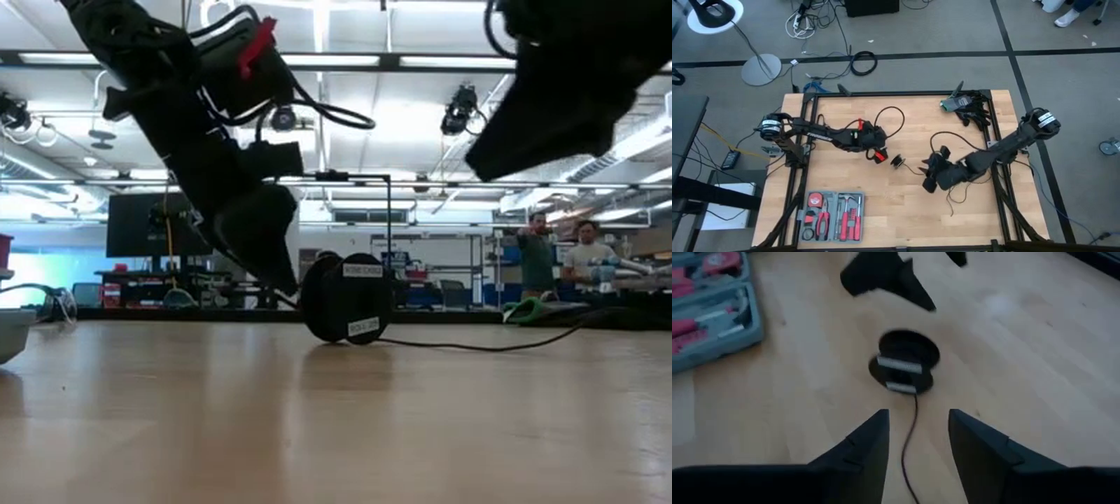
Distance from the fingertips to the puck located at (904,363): 12.6 cm.
